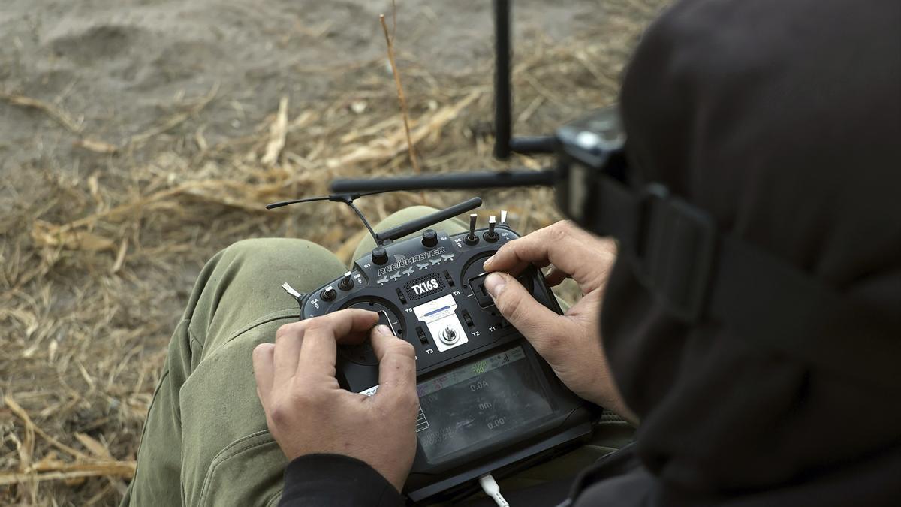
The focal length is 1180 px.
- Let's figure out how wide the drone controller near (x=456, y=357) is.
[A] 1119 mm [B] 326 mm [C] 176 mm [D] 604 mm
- [C] 176 mm
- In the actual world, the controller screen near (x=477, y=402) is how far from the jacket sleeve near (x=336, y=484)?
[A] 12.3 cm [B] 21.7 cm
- [A] 12.3 cm
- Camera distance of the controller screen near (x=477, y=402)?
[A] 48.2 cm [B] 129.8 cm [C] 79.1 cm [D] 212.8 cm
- [C] 79.1 cm
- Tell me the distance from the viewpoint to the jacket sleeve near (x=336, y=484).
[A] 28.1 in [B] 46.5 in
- [A] 28.1 in
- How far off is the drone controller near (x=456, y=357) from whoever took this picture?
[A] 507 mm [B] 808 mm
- [B] 808 mm
